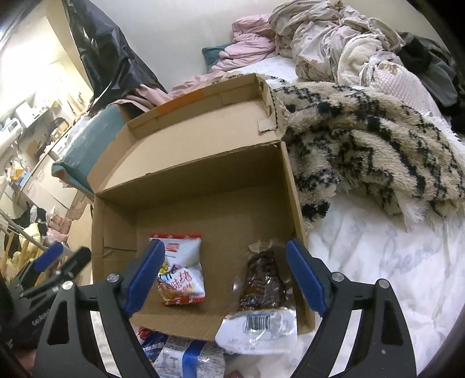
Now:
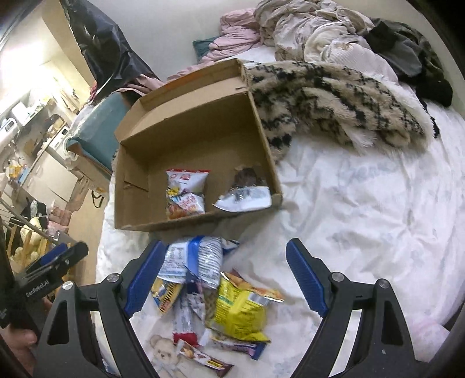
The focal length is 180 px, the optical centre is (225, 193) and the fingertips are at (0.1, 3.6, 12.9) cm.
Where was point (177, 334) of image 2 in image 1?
out of view
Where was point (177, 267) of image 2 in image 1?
[171, 373]
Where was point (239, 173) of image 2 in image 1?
[254, 259]
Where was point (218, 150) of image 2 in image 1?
[227, 213]
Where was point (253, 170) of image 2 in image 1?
[274, 259]
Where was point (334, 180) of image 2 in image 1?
[375, 273]
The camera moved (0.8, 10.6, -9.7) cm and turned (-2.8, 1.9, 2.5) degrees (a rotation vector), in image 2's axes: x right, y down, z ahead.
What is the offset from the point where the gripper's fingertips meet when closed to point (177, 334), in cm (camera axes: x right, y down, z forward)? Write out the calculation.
Match in image 1: out of view, so can't triangulate
Depth by eye ~ 20.3 cm
Right of the camera ~ -7.3 cm
Down from the camera ~ 21.4 cm
From the fingertips = (right, down, depth) - fingertips = (-7.3, 21.4, 20.3) - (0.1, 3.6, 12.9) = (-7.4, 17.8, 7.4) cm
If I closed now, would that point be between the fingertips? no
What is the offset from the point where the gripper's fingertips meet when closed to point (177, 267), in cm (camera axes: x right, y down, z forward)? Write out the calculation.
Match in image 1: (171, 373)
Lens distortion: too large to triangulate
Depth by eye ~ 22.4 cm
Right of the camera ~ -6.5 cm
Down from the camera ~ 10.1 cm
From the fingertips = (right, down, depth) - fingertips = (-6.5, 10.1, 22.4) - (0.1, 3.6, 12.9) = (-6.6, 6.5, 9.5) cm
If I closed now, would that point be between the fingertips? no
